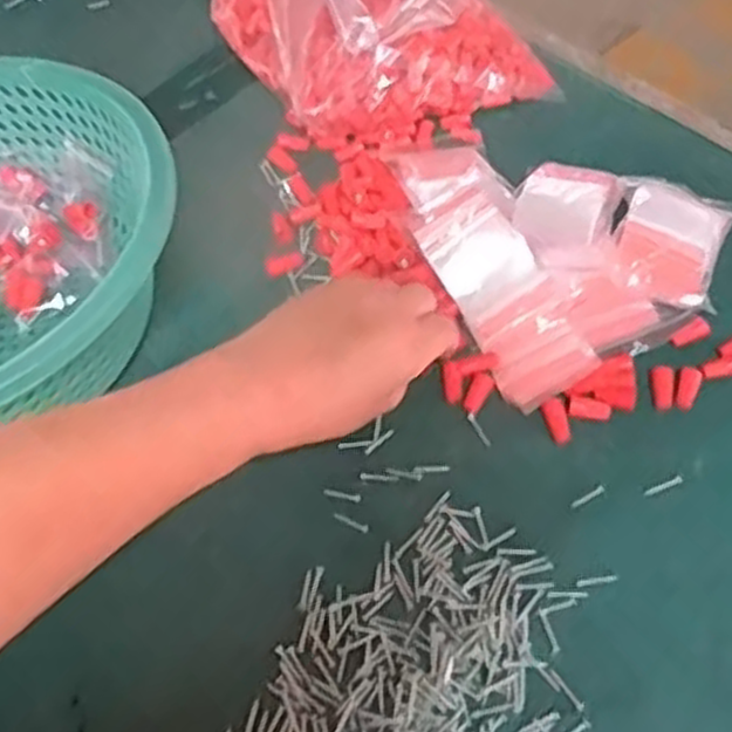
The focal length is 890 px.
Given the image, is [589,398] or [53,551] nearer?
[53,551]

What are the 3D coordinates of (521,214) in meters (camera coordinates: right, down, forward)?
(0.097, -0.095, 0.543)

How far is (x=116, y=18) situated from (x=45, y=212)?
274 millimetres

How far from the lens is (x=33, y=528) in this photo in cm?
36.3

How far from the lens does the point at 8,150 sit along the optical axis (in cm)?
59.9

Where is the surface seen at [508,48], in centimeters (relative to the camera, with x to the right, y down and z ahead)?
(11.0, -24.4, 65.1)

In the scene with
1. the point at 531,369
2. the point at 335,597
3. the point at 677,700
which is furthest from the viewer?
the point at 531,369

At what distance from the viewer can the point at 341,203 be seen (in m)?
0.597

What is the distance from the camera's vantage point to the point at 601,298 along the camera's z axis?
20.25 inches

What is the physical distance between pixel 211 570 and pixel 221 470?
6.8cm

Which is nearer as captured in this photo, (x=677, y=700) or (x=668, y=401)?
(x=677, y=700)

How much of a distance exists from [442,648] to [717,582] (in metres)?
0.134

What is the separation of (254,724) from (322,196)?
1.057 feet

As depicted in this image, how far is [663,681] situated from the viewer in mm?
416

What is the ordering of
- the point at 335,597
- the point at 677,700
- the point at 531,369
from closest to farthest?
1. the point at 677,700
2. the point at 335,597
3. the point at 531,369

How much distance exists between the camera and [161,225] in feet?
1.545

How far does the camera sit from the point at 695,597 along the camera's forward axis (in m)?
0.434

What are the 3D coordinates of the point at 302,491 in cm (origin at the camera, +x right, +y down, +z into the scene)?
(-3.2, 6.2, 48.7)

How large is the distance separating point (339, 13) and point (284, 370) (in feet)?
0.975

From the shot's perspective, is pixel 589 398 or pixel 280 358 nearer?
pixel 280 358

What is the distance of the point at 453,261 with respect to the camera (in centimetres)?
53.6

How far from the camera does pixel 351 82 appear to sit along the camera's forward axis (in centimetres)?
61.1
